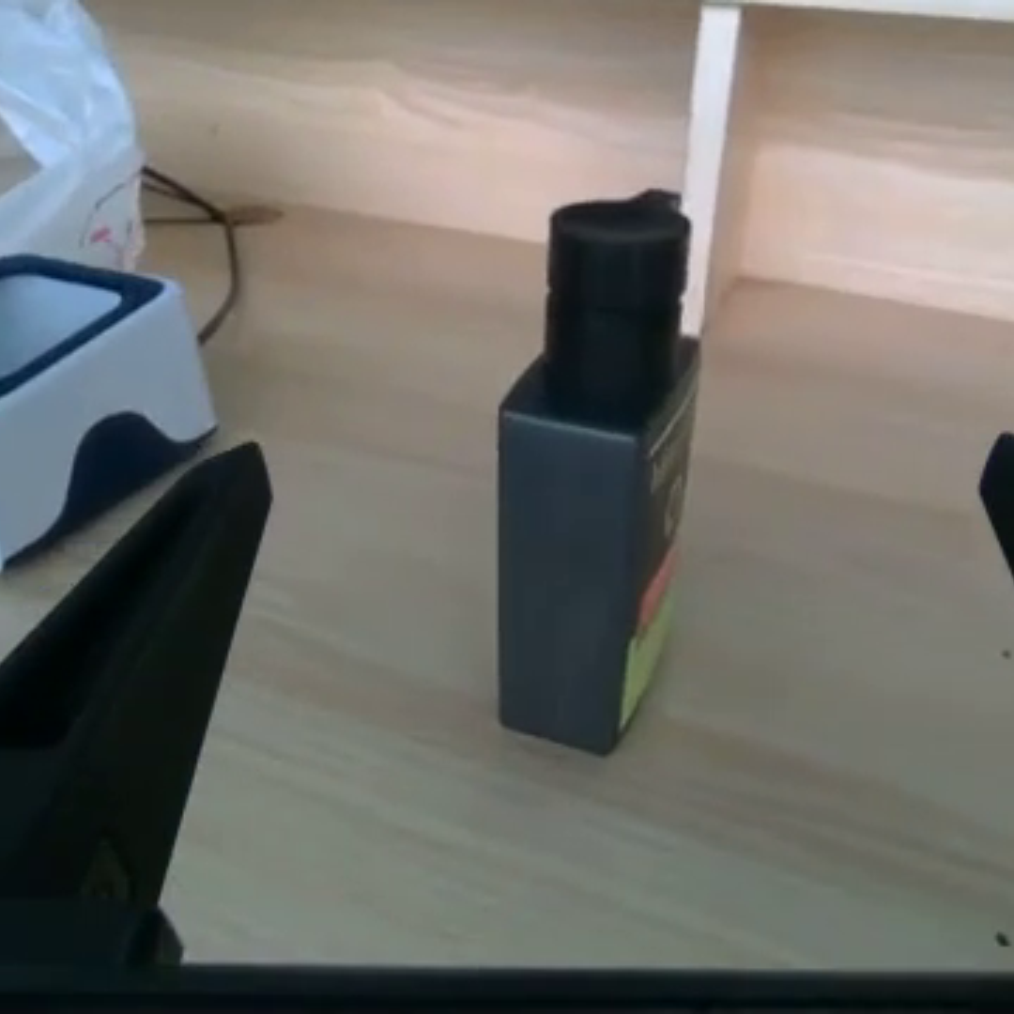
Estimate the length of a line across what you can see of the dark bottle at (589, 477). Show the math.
Physical size ≈ 14.3 cm
Endpoints: (560, 743), (621, 200)
Size in pixels = √((621 - 560)² + (743 - 200)²) = 546 px
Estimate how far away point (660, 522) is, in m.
0.230
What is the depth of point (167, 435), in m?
0.368
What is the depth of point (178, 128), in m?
0.705
